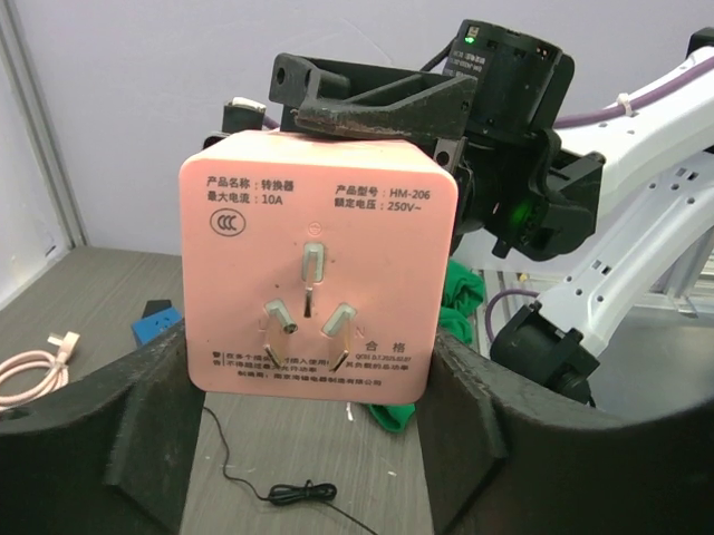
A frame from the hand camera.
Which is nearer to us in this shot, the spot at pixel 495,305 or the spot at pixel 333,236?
the spot at pixel 333,236

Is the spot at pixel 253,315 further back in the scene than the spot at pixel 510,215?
no

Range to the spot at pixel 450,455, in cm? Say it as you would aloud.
ten centimetres

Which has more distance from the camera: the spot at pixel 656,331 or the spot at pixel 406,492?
the spot at pixel 656,331

